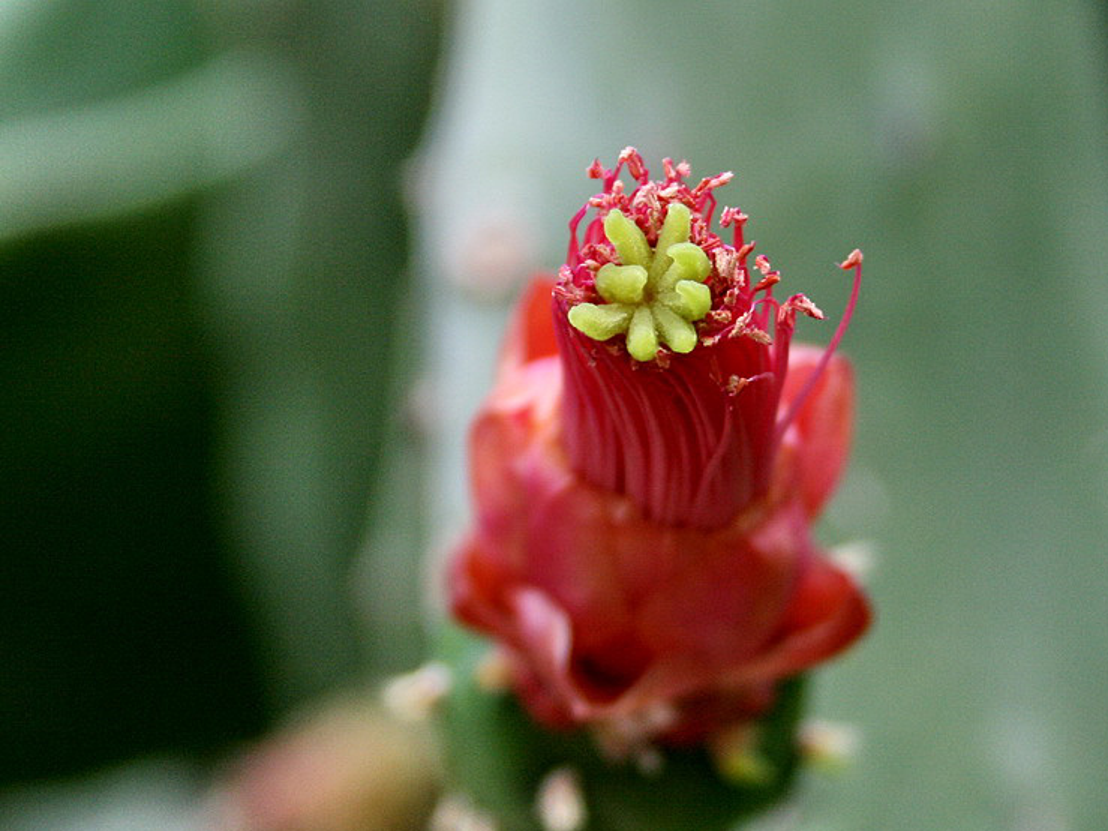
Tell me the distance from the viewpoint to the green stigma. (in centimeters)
The green stigma sits about 13cm away.
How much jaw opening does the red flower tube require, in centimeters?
Best guess: 2cm.
